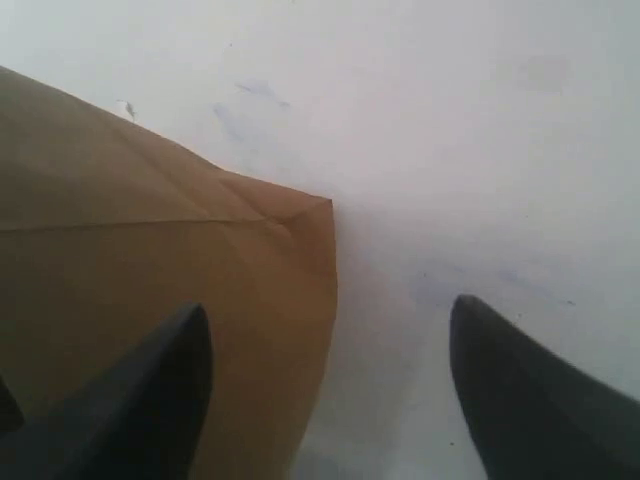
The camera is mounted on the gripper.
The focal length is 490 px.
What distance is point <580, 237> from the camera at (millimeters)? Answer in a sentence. It's about 341 mm away.
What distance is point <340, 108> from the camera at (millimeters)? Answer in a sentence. It's about 410 mm away.
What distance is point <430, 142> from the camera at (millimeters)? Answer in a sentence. It's about 384 mm away.
